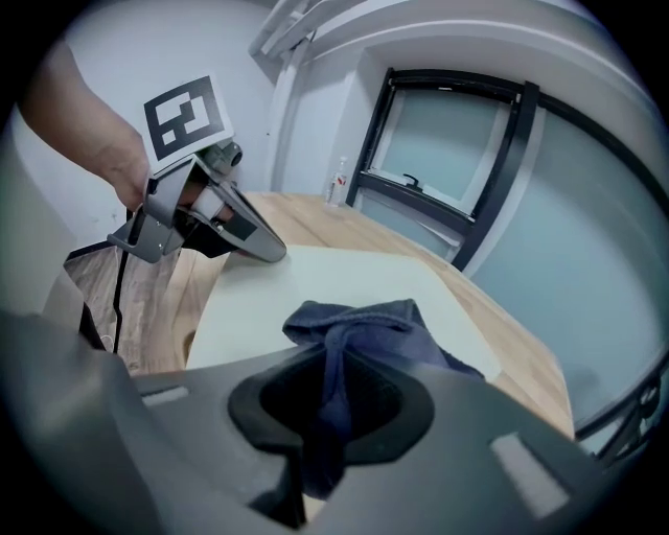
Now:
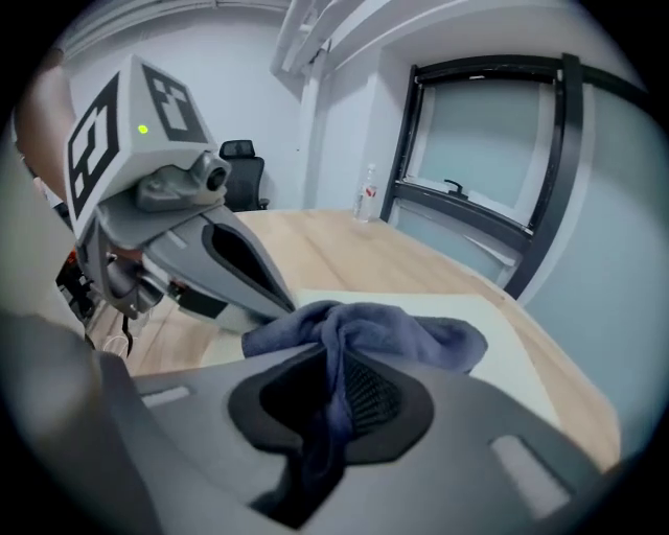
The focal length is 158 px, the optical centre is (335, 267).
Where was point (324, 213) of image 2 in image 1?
[299, 197]
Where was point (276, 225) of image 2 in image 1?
[259, 204]
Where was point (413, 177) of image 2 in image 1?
[376, 169]
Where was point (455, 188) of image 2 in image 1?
[412, 182]
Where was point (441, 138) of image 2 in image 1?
[405, 137]
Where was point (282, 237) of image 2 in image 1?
[270, 214]
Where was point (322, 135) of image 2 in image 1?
[293, 121]
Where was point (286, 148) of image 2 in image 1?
[255, 131]
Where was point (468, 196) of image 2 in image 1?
[423, 189]
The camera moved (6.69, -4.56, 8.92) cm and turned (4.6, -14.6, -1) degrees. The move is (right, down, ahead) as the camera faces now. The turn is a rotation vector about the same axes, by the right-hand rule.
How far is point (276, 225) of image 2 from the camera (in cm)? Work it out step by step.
In image 1: (259, 204)
Lens distortion: too large to triangulate
Depth: about 48.8 cm
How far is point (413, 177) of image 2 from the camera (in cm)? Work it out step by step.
In image 1: (376, 169)
Lens distortion: too large to triangulate
Depth: about 90.1 cm
